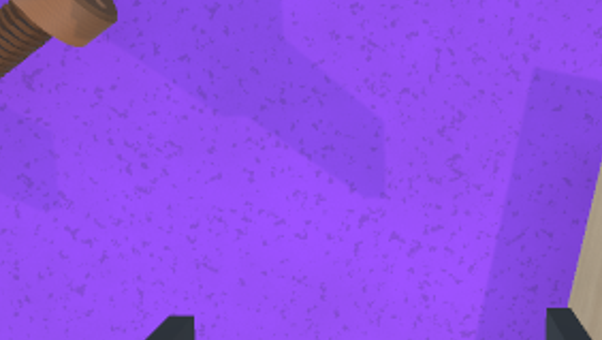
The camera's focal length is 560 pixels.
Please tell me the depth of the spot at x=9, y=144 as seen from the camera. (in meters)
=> Somewhere near 0.228 meters.
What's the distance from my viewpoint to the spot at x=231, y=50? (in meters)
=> I'd say 0.210 meters.
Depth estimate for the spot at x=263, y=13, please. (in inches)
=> It's about 8.1 inches away.
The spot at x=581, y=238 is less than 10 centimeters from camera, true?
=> no
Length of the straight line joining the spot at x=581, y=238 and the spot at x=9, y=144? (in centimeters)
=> The distance is about 21.3 centimeters.
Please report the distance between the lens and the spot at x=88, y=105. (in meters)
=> I'd say 0.221 meters.
